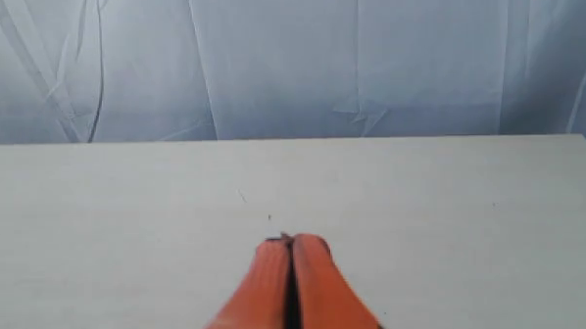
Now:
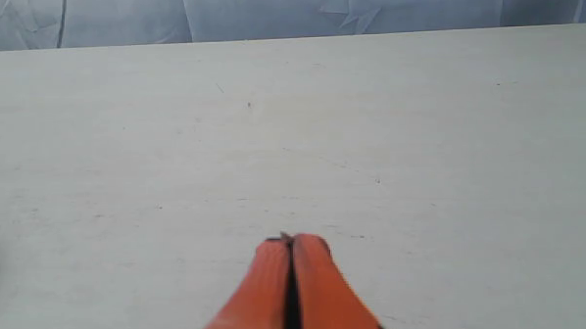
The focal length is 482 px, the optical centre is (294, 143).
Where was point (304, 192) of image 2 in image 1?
hidden
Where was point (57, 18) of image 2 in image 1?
[93, 108]
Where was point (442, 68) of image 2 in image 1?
[442, 185]
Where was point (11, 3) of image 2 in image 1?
[52, 95]
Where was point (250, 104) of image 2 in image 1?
[268, 218]
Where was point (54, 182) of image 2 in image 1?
[96, 301]
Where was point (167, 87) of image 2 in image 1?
[193, 194]
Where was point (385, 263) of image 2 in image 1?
out of view
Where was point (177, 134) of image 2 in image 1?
[203, 251]
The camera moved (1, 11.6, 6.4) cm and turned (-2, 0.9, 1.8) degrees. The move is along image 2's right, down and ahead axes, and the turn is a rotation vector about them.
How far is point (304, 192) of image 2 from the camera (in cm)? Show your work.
Same point in image 1: hidden, so can't triangulate
Depth ≈ 40.3 cm
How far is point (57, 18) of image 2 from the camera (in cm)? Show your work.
Same point in image 1: (93, 108)
Lens distortion: small
Corrected for the turn = (93, 108) rotated by (2, -0.9, -1.8) degrees = (82, 97)
Parallax in y = 97 - 18 = 79 px
Pixels from centre = 97 - 143 = -46 px
Depth = (focal length × move down - pixels from centre × move ahead) / parallax = (482 × 11.6 - (-46) × 6.4) / 79 = (5591.2 - (-294.4)) / 79 = 5885.6 / 79 = 74.5 cm
